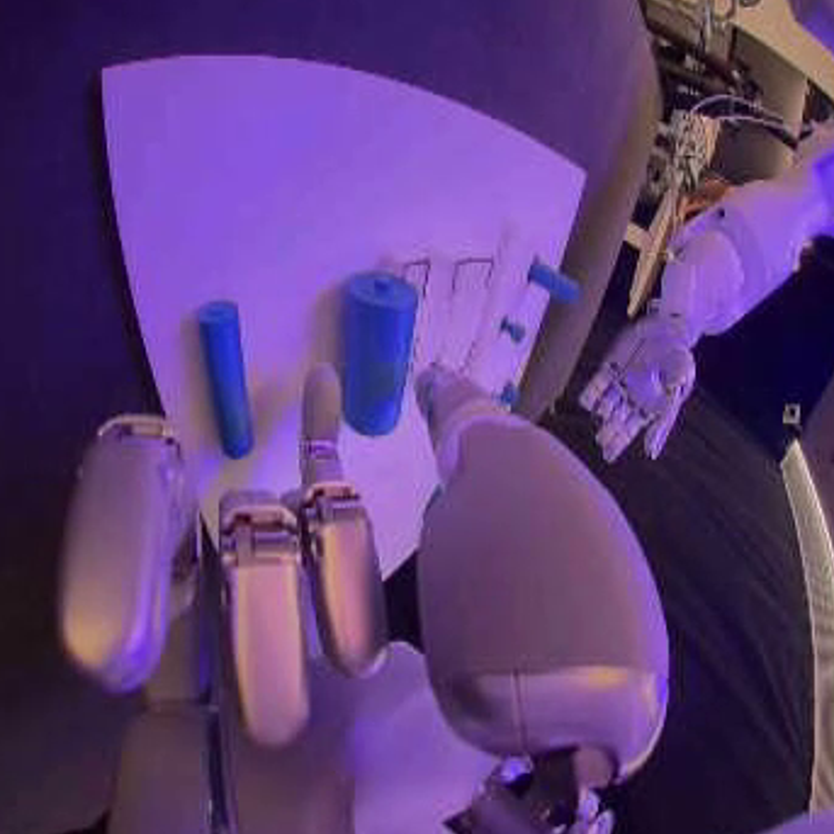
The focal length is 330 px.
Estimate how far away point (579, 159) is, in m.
0.237
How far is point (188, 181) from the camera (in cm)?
7.4
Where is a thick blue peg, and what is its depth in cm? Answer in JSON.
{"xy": [380, 351], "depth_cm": 13.4}
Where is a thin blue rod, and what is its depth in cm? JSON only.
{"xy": [227, 380], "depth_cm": 10.3}
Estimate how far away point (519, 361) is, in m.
0.344
